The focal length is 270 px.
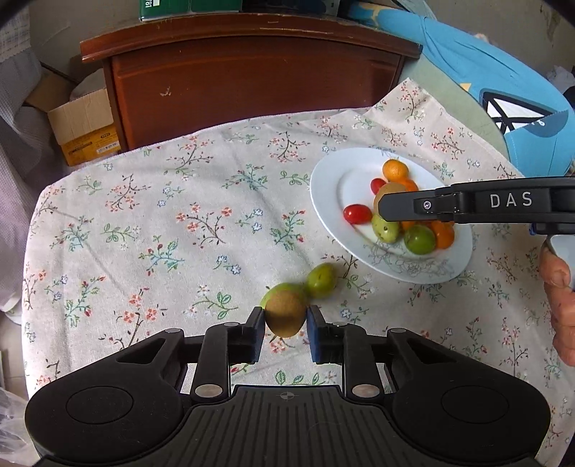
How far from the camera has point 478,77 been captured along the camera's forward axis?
25.4 cm

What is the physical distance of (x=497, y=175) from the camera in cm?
28.5

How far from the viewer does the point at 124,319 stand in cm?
17.8

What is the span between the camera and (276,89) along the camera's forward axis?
1.078 ft

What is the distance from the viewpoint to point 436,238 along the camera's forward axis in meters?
0.249

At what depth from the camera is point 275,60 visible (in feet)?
0.942

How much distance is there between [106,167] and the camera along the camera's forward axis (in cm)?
26.5

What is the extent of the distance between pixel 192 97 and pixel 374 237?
0.905 ft

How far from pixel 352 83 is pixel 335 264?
0.311 m

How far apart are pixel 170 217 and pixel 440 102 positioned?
0.425 m

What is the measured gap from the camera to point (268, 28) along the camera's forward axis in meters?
0.235

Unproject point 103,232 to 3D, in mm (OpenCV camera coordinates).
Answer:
(-184, -16, 221)

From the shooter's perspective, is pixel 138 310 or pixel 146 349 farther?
pixel 138 310

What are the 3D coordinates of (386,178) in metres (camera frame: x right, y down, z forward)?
(0.123, -0.088, 0.315)

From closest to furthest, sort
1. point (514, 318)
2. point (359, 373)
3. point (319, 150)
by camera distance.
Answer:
point (359, 373), point (514, 318), point (319, 150)

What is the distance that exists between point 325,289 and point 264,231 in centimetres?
8.0

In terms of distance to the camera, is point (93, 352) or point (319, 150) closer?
point (93, 352)

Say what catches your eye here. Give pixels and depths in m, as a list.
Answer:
- floral cloth [173,223]: 0.239 m
- brown fruit [286,314]: 0.153 m
- green fruit [322,280]: 0.202 m
